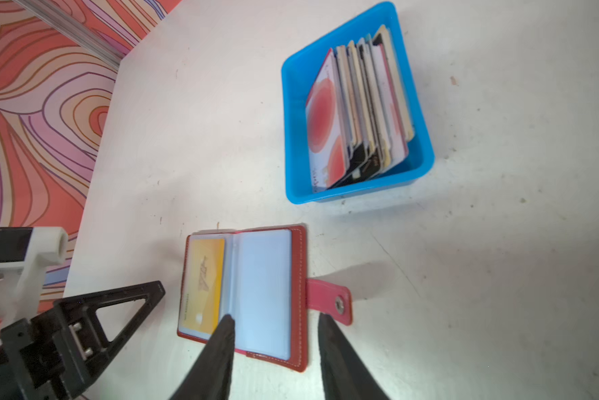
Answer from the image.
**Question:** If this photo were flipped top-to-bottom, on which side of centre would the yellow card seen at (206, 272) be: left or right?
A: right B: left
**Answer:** B

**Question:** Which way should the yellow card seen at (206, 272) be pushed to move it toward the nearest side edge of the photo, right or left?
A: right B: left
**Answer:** B

